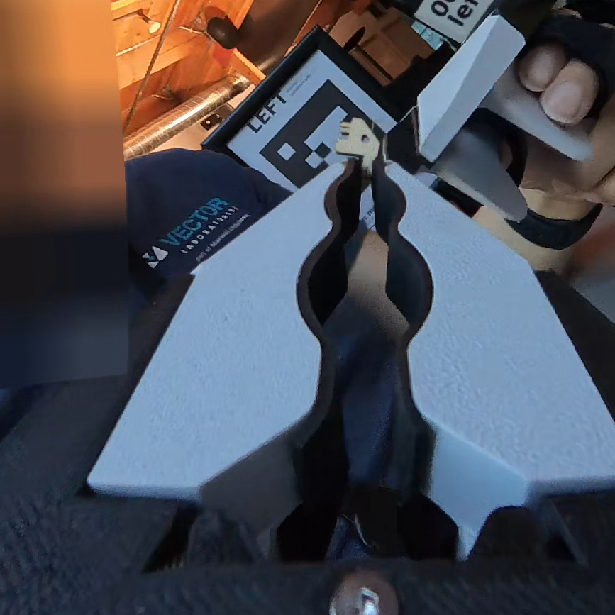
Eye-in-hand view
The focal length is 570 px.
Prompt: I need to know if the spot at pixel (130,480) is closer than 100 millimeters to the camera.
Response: Yes

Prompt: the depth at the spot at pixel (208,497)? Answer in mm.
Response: 70

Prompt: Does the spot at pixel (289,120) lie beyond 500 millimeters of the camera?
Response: Yes

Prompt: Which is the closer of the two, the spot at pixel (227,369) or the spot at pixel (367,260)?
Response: spot at pixel (227,369)

